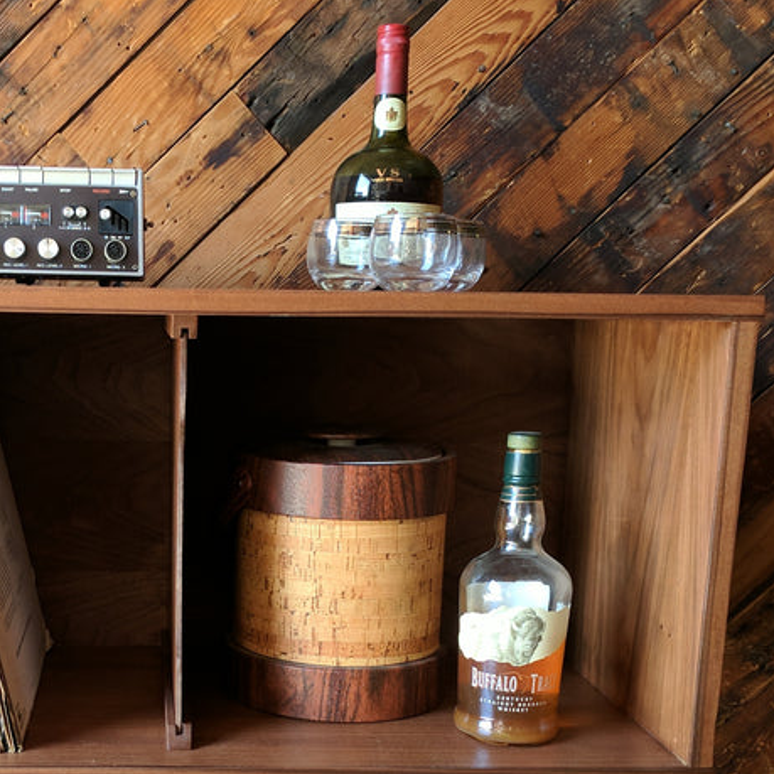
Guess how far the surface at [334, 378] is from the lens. 153.9 cm.
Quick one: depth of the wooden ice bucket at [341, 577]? 130.5 cm.
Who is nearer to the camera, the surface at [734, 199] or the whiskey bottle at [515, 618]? The whiskey bottle at [515, 618].
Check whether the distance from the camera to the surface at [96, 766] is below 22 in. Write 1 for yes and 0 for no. 0
